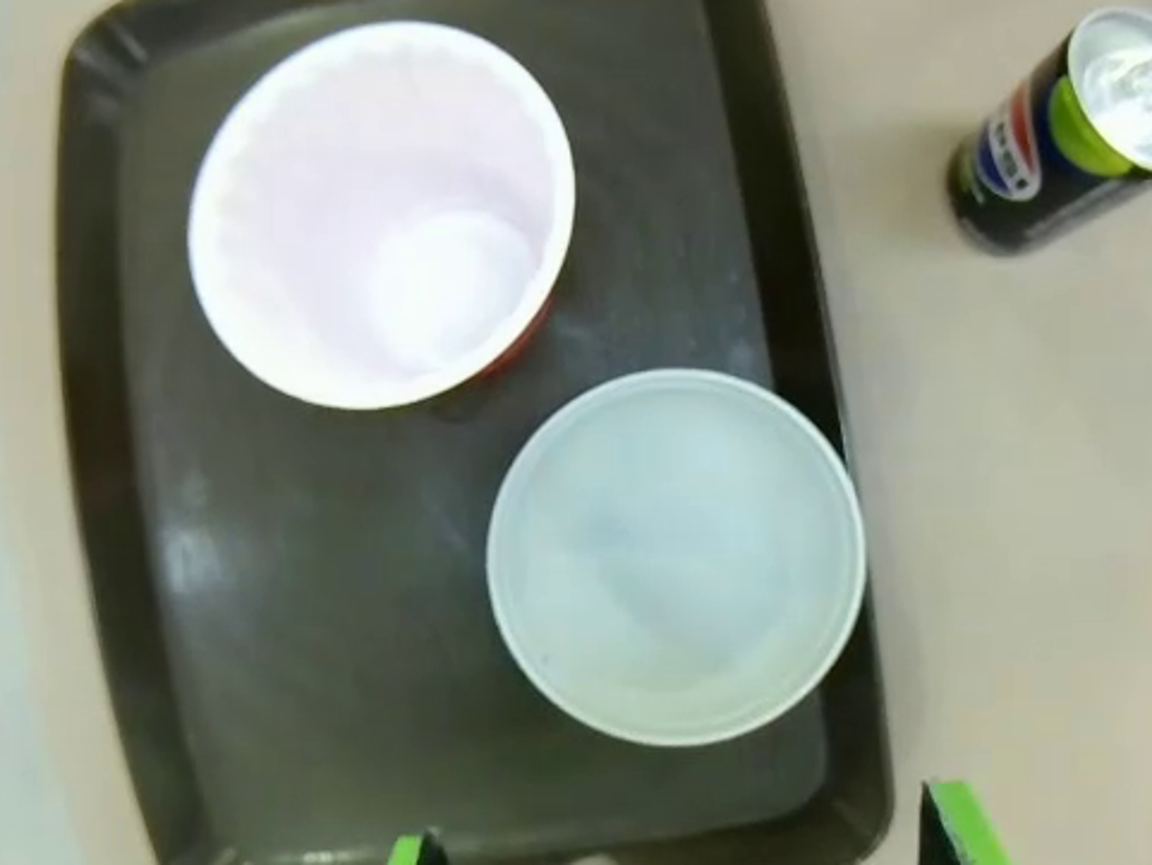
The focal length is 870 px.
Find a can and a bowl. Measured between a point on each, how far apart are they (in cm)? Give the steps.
Can: at (1117, 116), depth: about 19.1 cm
Bowl: at (676, 537), depth: about 29.0 cm
Offset across the image: about 16.3 cm
Depth offset = 29.0 - 19.1 = 9.9 cm
Total distance = sqrt(offset across the image^2 + depth offset^2) = sqrt(16.3^2 + 9.9^2) = 19.1 cm
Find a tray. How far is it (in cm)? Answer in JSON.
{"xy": [319, 691], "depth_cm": 30.3}
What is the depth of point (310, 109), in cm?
24.0
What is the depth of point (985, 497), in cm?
32.6
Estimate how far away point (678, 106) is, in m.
0.300
